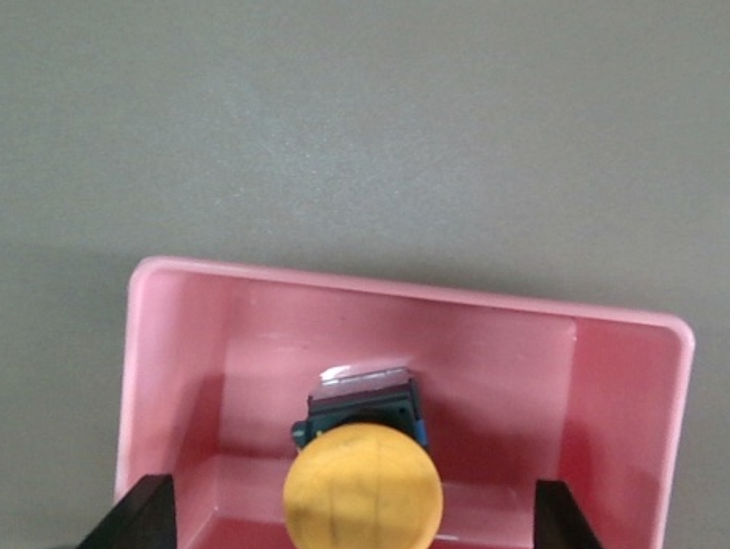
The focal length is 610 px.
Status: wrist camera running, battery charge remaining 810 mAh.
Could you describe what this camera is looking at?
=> A pink rectangular plastic bin sits on a plain grey surface, cut off by the bottom of the photo. Inside it is a dark device with a round yellow top, and two black gripper fingertips show at the lower edge.
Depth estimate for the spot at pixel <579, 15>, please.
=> About 0.215 m from the camera.
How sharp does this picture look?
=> It looks a little soft and grainy rather than crisp.
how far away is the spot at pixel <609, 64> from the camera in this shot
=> Its depth is about 0.216 m.
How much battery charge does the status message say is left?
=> The status message says 810 mAh is left.
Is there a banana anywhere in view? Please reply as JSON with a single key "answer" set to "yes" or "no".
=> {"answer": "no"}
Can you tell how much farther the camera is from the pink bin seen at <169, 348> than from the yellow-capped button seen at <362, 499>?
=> 0.029 m farther.
